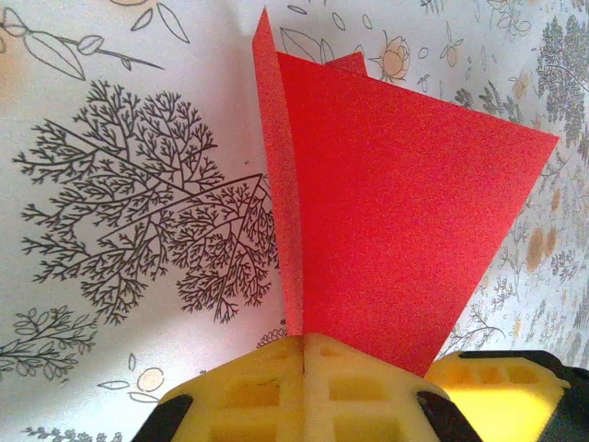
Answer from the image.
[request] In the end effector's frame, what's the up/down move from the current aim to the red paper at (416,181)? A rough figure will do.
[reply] 0.03 meters up
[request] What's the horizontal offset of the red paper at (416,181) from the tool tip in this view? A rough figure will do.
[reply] 0.04 meters to the right
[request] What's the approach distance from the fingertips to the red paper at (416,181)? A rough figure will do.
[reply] 0.04 meters
